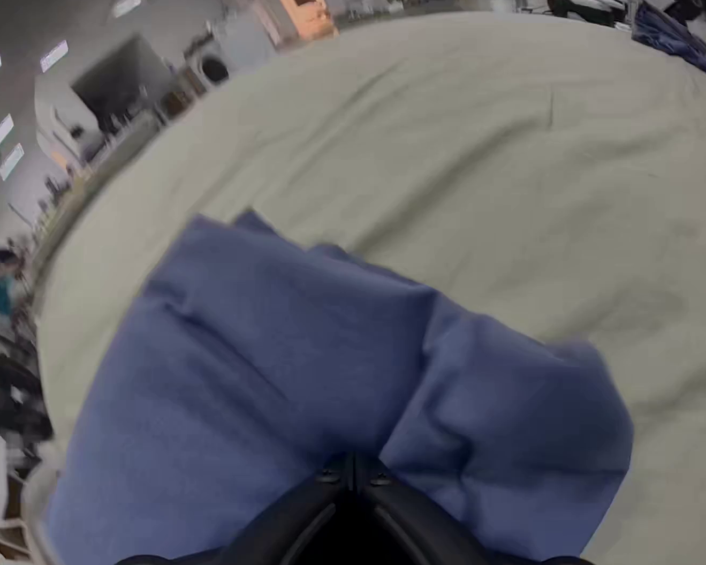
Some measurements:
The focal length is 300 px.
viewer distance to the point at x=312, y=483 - 7cm
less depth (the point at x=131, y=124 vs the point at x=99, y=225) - the point at x=99, y=225
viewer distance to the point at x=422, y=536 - 5cm
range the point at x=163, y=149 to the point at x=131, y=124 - 154cm
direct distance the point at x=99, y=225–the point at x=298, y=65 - 36cm
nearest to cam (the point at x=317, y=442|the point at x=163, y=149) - the point at x=317, y=442
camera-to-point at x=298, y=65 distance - 36cm
